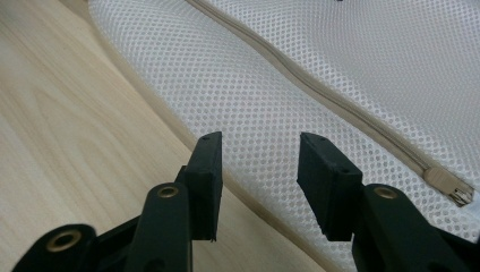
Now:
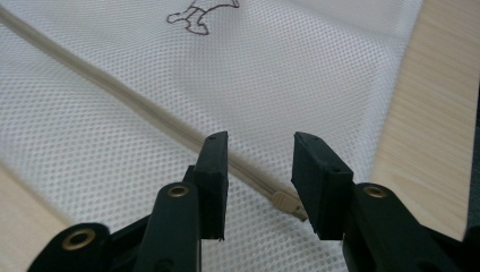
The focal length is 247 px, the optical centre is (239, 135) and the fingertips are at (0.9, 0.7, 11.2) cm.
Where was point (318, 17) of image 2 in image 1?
out of view
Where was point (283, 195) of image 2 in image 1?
[442, 173]
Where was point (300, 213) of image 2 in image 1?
[457, 197]
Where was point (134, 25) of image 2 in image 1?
out of view
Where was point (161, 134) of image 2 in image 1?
[295, 88]
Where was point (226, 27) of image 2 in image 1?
out of view
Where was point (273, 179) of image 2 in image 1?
[425, 154]
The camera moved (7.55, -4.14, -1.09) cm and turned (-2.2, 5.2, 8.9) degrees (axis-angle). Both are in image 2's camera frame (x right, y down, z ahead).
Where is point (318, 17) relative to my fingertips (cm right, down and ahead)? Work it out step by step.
In image 1: out of view, so can't triangulate
Depth by eye ≈ 26.1 cm
Right of the camera = (x - centre x) · depth / focal length = (318 - 239) · 26.1 / 247 = 8.3 cm
Down from the camera = (y - centre y) · depth / focal length = (17 - 135) · 26.1 / 247 = -12.5 cm
From the fingertips = (right, down, depth) - fingertips = (8.3, -12.5, 26.1) - (0.9, 0.7, 11.2) = (7.4, -13.2, 14.9) cm
Would closing now pinch that exact spot? no
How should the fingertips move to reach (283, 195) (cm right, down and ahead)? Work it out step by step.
In image 1: (442, 173)
Lens distortion: small
Corrected for the turn = (442, 173) rotated by (2.2, -5.2, -8.9) degrees = (409, 133)
Disparity in x = 409 - 283 = 126 px
Pixels from centre = 409 - 239 = 170 px
Depth = (focal length · move right - pixels from centre · move ahead) / disparity = (247 · 7.55 - 170 · (-1.09)) / 126 = (1864.85 - (-185.3)) / 126 = 2050.15 / 126 = 16.3 cm
Right of the camera = (x - centre x) · depth / focal length = (283 - 239) · 16.3 / 247 = 2.9 cm
Down from the camera = (y - centre y) · depth / focal length = (195 - 135) · 16.3 / 247 = 4.0 cm
From the fingertips = (right, down, depth) - fingertips = (2.9, 4.0, 16.3) - (0.9, 0.7, 11.2) = (2.0, 3.3, 5.1) cm
Would closing now pinch that exact spot? no
